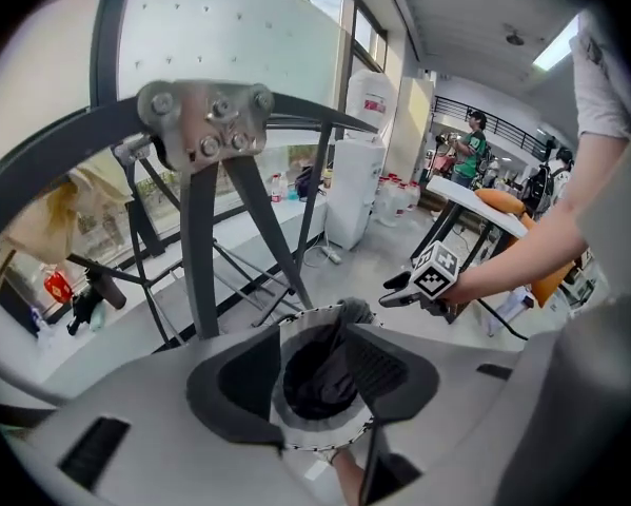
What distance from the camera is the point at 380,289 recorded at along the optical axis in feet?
3.816

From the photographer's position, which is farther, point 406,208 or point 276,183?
point 406,208

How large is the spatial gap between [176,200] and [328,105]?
5.057 ft

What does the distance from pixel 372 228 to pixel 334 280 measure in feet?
3.117

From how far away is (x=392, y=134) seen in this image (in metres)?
1.728

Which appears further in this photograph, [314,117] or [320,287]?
[320,287]

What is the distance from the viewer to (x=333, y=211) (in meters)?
1.301

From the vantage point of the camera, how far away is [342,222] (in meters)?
1.311

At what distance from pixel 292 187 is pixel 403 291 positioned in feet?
3.901

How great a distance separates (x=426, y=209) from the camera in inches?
101.03

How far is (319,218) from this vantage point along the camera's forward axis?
1.312 meters

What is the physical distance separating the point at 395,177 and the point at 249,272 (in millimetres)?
2008

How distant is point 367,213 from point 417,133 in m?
1.453

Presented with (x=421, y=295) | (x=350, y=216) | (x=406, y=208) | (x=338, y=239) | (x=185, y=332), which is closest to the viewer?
(x=421, y=295)

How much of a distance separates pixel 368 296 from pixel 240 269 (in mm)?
865

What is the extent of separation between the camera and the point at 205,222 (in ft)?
0.373

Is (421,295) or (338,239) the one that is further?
(338,239)

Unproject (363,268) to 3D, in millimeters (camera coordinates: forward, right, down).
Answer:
(1308, 408, 130)

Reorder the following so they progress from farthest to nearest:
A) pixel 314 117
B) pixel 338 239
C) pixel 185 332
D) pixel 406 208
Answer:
pixel 406 208, pixel 338 239, pixel 185 332, pixel 314 117

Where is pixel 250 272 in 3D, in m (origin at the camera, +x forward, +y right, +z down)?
(0.901, -0.386, 0.116)

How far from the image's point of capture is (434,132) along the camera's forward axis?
301.5 cm

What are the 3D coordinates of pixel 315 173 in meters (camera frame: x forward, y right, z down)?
(0.305, 0.000, -0.163)

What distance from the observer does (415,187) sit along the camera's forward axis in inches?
67.89
